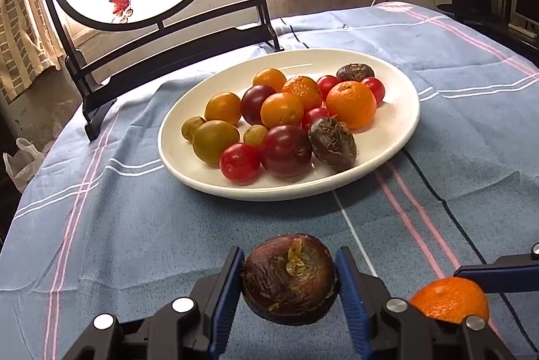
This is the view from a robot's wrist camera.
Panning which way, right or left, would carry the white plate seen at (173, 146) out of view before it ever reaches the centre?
right

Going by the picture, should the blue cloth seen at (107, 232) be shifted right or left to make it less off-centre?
right

